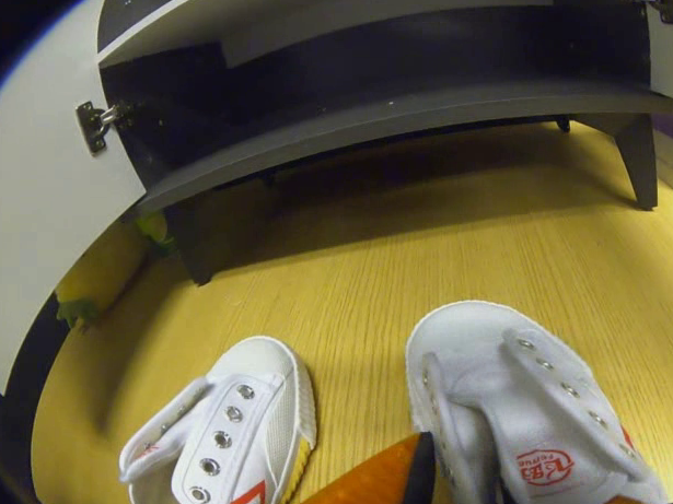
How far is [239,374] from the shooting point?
0.171 m

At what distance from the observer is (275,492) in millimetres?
129

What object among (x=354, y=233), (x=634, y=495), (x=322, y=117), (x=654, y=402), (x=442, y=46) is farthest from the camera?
(x=442, y=46)

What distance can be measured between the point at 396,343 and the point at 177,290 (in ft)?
0.994

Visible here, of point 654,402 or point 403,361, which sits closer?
point 654,402

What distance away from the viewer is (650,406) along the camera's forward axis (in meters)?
0.108

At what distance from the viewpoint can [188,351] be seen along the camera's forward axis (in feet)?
0.981

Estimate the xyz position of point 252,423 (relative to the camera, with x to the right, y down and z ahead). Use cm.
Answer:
(-4.7, 8.9, 14.7)

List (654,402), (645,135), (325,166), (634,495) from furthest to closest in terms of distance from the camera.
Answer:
(325,166) > (645,135) > (654,402) > (634,495)

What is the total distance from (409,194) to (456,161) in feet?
0.348

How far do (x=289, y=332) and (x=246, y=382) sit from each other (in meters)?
0.103

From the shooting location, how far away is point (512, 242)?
263mm

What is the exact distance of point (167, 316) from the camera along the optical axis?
364 mm

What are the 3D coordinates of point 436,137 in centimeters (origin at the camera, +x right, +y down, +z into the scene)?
(15.5, -22.5, 54.9)

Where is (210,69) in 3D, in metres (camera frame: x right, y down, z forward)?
(-0.223, -0.310, 0.443)

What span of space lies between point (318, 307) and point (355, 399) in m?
0.100

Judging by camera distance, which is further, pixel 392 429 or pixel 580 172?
pixel 580 172

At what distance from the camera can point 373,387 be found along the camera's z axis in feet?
0.659

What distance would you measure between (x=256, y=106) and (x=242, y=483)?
555mm

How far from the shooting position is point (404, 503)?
0.080m

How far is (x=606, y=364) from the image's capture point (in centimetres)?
14.4

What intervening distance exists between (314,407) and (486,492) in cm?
12.3

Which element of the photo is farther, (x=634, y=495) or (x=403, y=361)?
(x=403, y=361)
